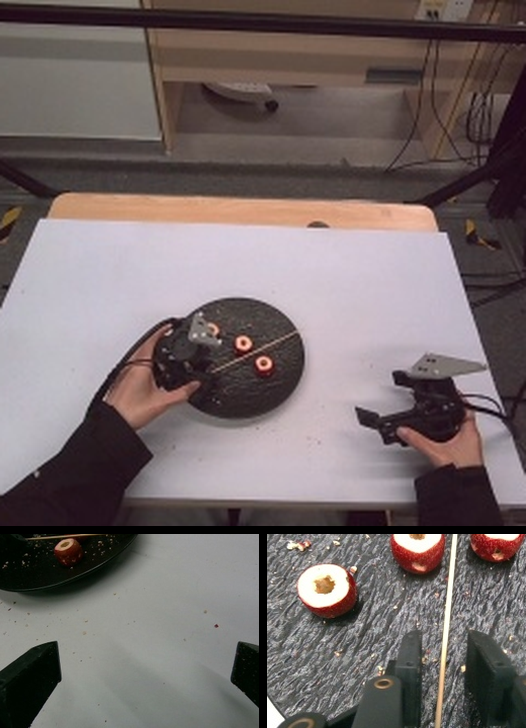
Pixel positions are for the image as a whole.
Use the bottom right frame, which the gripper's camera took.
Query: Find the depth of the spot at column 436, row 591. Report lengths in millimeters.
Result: Close to 131 mm.
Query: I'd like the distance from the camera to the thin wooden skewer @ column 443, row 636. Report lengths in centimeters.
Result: That's 12.1 cm.
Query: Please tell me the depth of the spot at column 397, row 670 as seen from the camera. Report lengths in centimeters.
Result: Roughly 7.4 cm from the viewpoint.
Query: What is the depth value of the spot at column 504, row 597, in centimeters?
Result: Somewhere near 12.2 cm.
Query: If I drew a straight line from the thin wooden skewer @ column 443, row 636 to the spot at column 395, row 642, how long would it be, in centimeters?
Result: About 2.7 cm.
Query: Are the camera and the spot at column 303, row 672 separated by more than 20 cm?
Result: Nope.
